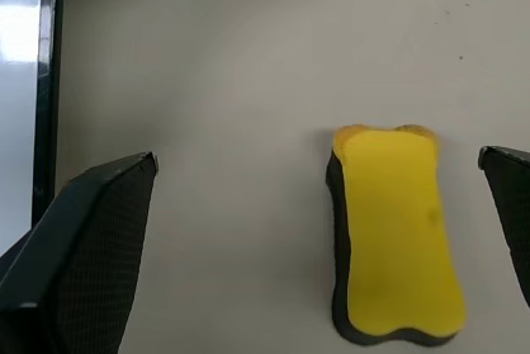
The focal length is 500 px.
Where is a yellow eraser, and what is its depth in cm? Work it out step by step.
Location: (396, 291)
Opposite edges: (391, 129), (399, 338)
Size in pixels = √((399 - 391)² + (338 - 129)²) = 209 px
Physical size ≈ 7.5 cm
Depth = focal length × physical size / size in pixels = 500 × 7.5 / 209 = 17.9 cm
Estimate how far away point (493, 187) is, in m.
0.098
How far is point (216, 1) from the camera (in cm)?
22.0
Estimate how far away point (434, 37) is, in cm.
22.3
